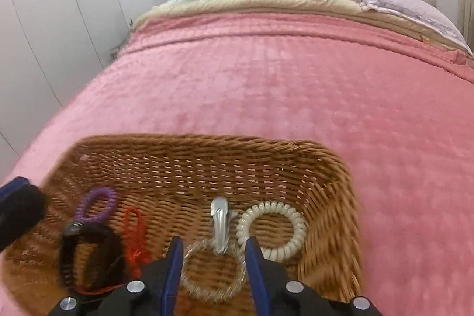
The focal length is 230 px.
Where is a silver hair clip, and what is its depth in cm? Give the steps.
Location: (220, 224)
Endpoints: (219, 196), (223, 254)
Size in pixels = sqrt((223 - 219)^2 + (254 - 196)^2) = 58 px
Real size ≈ 4.8 cm
Depth = focal length * real size / size in pixels = 230 * 4.8 / 58 = 19.0 cm
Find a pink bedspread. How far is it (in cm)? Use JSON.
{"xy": [290, 79], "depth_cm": 36.1}
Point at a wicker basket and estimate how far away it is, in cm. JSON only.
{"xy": [327, 170], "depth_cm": 15.3}
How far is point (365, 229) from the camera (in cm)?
17.2
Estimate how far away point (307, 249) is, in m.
0.158
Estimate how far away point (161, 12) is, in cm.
74.2
